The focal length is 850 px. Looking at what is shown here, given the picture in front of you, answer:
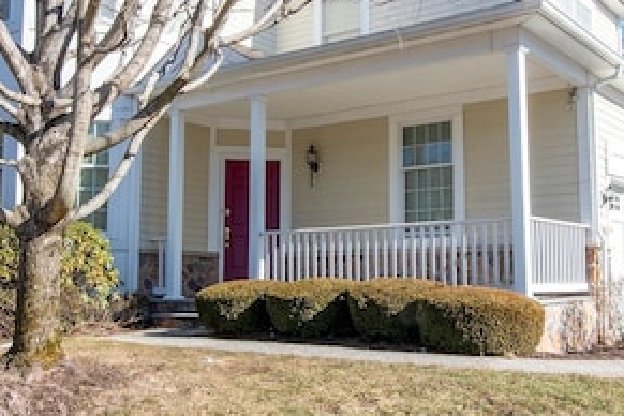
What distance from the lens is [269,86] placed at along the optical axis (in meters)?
11.8

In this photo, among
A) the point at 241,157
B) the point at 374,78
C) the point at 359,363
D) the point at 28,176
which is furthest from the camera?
the point at 241,157

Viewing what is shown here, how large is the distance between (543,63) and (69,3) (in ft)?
19.4

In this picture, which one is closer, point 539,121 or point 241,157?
point 539,121

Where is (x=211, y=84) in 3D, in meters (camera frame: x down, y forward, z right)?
(-1.83, 12.53, -1.48)

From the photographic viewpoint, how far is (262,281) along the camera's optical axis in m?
10.5

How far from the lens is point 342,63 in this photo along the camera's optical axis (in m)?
11.1

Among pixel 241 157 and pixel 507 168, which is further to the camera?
pixel 241 157

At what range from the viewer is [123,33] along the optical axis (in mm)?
6170

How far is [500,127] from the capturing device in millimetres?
12212

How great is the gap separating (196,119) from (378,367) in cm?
765

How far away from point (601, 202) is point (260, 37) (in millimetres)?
6926

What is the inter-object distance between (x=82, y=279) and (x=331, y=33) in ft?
19.6

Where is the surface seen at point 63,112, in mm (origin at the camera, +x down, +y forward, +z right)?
(-694, 6181, -1782)

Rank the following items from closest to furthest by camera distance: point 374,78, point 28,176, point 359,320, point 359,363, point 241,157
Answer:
point 28,176
point 359,363
point 359,320
point 374,78
point 241,157

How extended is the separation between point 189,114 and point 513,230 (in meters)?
6.00

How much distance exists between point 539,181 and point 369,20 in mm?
4172

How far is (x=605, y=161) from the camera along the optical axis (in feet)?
38.2

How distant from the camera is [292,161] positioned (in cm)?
1432

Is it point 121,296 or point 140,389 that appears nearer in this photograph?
point 140,389

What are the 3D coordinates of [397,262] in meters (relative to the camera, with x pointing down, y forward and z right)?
(0.68, 10.70, 1.09)

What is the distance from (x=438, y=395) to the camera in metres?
5.96

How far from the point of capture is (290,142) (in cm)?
1430
